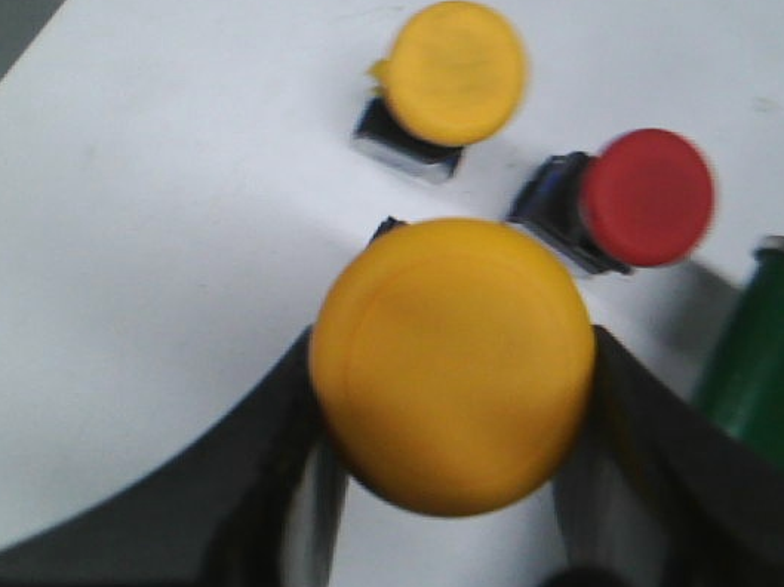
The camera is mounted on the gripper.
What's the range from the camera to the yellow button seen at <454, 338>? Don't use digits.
One hundred two millimetres.

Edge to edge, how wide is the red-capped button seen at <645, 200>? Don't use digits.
Thirty-eight millimetres.

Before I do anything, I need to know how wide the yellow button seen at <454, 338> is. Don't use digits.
Forty millimetres.

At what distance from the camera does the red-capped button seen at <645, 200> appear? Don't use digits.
One hundred ninety-four millimetres.

